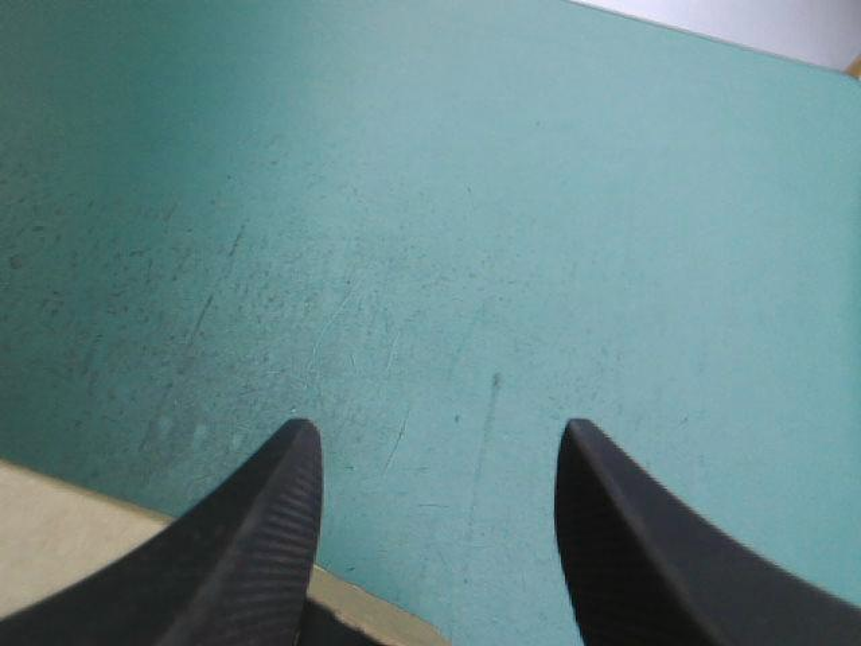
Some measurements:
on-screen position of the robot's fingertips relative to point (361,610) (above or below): Above.
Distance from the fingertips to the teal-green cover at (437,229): 36.3 centimetres.
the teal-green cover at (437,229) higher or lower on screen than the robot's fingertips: Higher.
